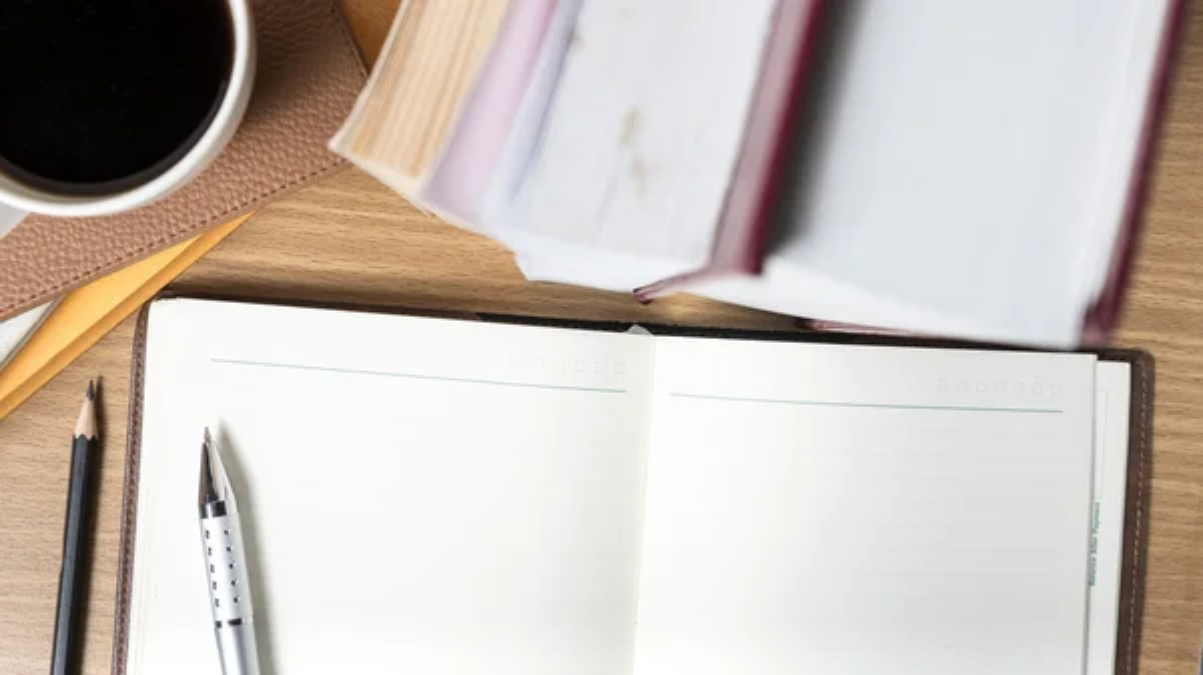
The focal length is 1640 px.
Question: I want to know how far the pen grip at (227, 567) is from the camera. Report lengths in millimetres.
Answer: about 517 mm

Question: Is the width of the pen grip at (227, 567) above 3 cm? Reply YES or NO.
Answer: NO

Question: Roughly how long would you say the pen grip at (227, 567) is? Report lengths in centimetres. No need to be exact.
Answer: about 3 cm

